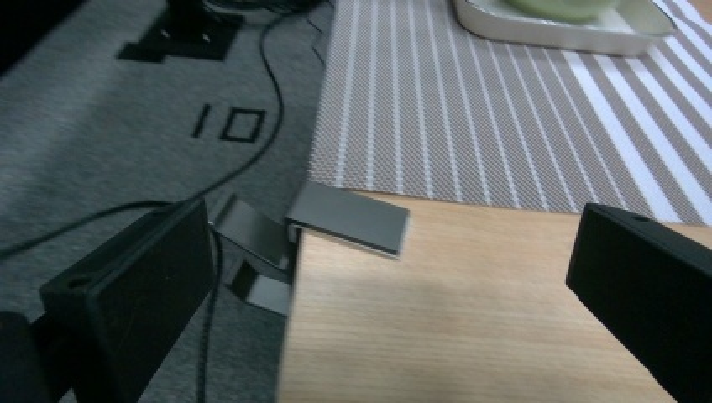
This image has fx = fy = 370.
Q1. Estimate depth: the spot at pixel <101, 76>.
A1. 45 inches

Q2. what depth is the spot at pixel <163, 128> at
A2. 40 inches

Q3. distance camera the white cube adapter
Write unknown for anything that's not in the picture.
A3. unknown

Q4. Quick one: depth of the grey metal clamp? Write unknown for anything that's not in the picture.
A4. 5 inches

